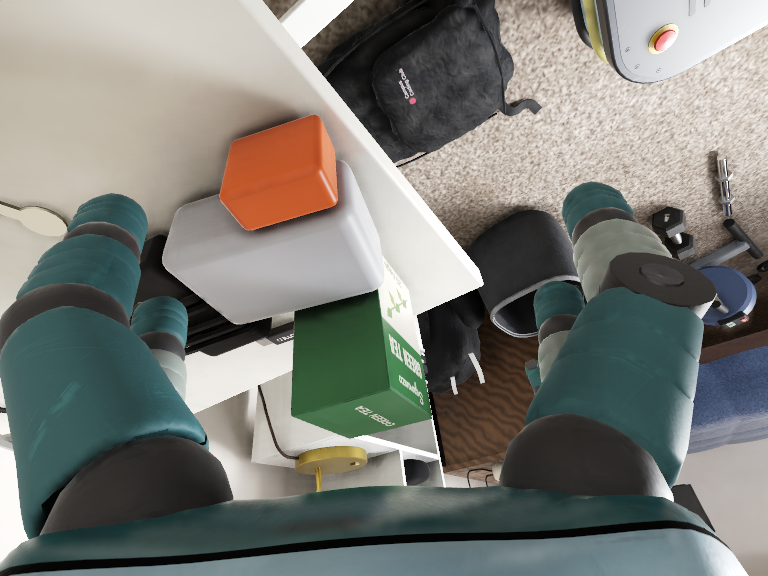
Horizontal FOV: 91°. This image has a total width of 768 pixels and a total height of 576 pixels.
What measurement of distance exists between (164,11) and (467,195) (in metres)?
1.149

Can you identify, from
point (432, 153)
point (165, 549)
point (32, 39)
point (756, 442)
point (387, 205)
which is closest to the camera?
point (165, 549)

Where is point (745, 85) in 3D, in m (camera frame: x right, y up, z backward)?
(0.984, 0.551, -1.021)

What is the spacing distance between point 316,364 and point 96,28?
7.39 inches

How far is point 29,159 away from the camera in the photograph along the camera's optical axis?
19.1cm

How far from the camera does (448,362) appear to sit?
1.261 m

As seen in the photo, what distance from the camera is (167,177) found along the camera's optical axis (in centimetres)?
20.9

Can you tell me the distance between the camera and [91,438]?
4.3 cm

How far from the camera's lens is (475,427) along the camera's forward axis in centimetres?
145.2

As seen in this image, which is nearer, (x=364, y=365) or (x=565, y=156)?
(x=364, y=365)

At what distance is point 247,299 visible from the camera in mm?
224

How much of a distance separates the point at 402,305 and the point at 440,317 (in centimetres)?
105.6

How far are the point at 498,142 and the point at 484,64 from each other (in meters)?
0.338

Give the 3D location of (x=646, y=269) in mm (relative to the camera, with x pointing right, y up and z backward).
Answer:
(50, 4, -72)

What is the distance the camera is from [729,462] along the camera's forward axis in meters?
2.408

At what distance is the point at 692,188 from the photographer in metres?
1.315

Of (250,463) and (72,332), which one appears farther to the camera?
(250,463)

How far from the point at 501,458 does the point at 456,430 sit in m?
0.203

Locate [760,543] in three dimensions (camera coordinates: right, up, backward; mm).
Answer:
(2200, -1493, -2191)

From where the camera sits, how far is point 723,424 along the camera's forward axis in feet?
6.039

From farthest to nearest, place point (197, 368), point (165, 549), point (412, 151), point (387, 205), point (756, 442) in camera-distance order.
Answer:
point (756, 442) > point (412, 151) > point (197, 368) > point (387, 205) > point (165, 549)

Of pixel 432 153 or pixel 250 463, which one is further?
pixel 432 153

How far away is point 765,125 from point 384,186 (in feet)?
5.010
